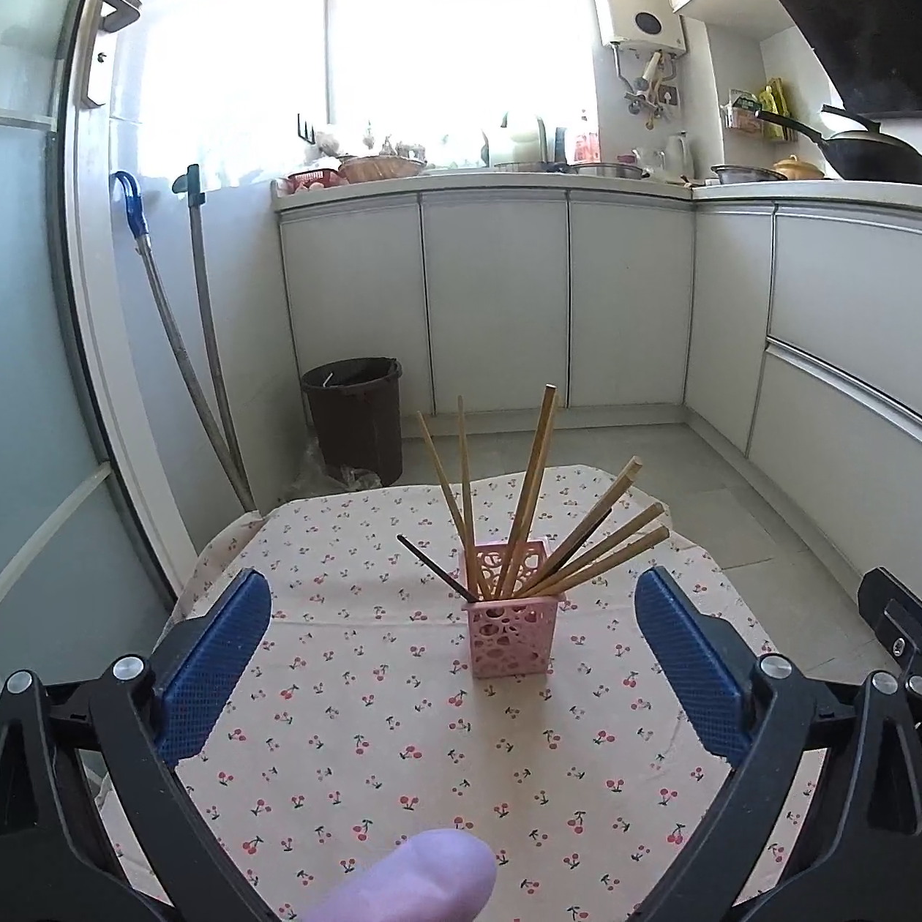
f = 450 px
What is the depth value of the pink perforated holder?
33.4 cm.
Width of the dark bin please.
22.3 cm.
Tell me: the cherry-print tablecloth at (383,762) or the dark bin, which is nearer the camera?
The cherry-print tablecloth.
